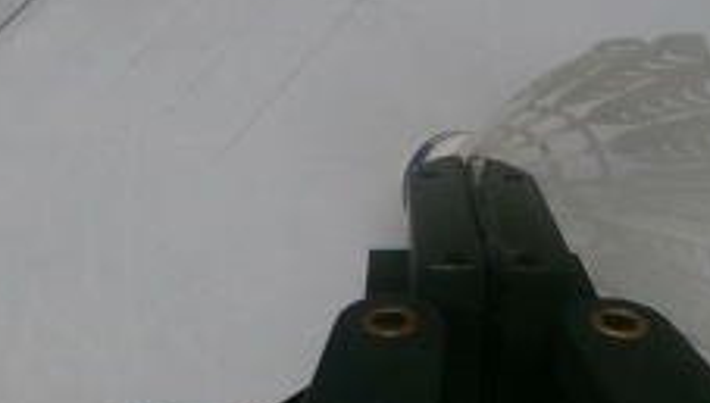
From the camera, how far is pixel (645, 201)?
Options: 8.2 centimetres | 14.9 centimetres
14.9 centimetres
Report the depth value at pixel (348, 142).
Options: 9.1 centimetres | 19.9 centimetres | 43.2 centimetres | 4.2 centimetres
19.9 centimetres
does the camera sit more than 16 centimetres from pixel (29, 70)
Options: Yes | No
Yes
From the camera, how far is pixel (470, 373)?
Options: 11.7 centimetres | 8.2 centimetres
8.2 centimetres
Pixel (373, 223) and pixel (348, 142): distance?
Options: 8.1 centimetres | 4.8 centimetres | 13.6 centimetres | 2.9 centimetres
2.9 centimetres
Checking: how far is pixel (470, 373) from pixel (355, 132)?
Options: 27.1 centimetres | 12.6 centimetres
12.6 centimetres
